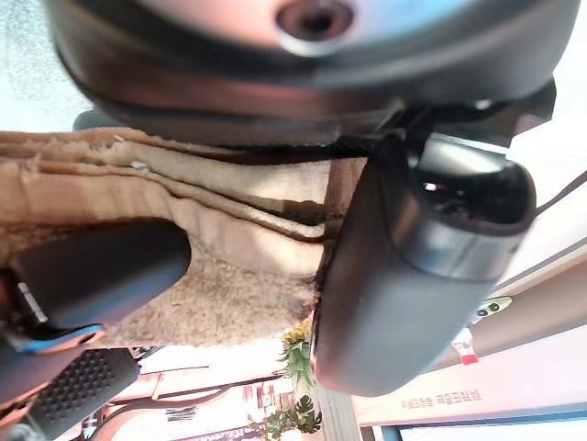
Question: i need the depth for the surface at x=452, y=254
(in mm)
Answer: I'd estimate 68 millimetres.

Question: i need the depth for the surface at x=455, y=116
(in mm)
Answer: I'd estimate 67 millimetres.

Question: i need the depth for the surface at x=527, y=74
(in mm)
Answer: I'd estimate 61 millimetres.

Question: i need the depth for the surface at x=198, y=130
(in mm)
Answer: I'd estimate 70 millimetres.

